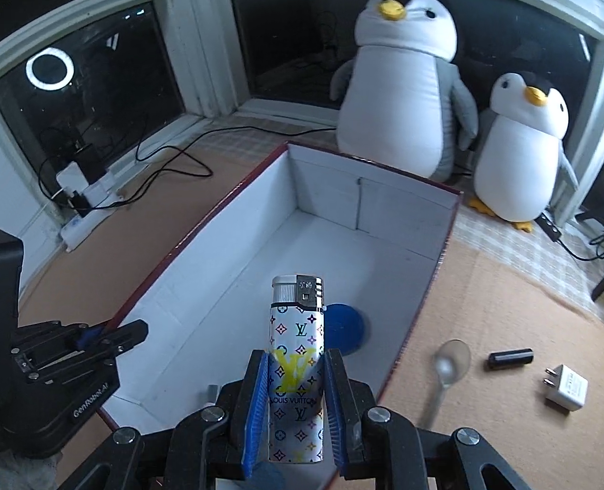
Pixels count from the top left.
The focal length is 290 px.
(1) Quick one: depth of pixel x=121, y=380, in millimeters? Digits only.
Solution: 201
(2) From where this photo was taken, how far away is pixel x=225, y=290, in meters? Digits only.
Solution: 0.31
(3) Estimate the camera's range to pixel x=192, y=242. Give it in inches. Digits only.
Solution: 9
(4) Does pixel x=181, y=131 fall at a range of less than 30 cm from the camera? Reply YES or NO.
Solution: NO
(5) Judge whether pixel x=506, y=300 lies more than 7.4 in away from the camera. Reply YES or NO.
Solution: YES
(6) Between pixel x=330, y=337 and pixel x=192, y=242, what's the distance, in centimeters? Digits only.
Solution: 15
